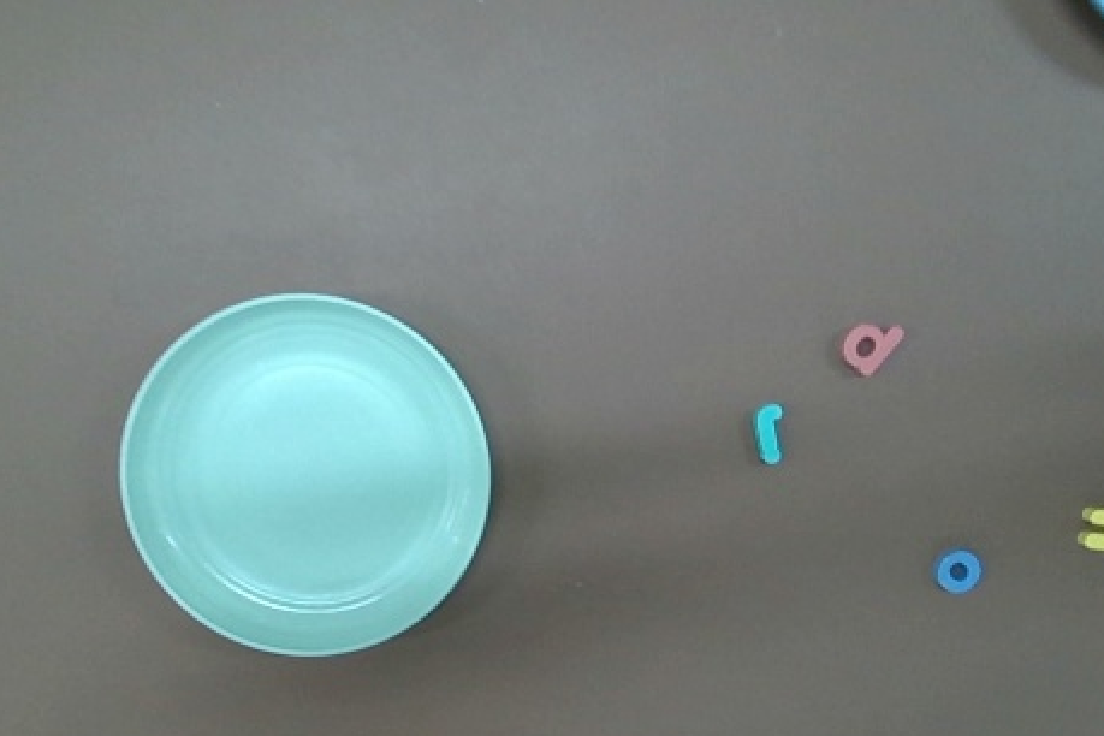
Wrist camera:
Before the grasp: does the plate @ (306,455) fit within a 40 centimeters grip aperture?
=> yes
Please report the distance between the lens and the plate @ (306,455). [centimetres]
=> approximately 51.6 centimeters
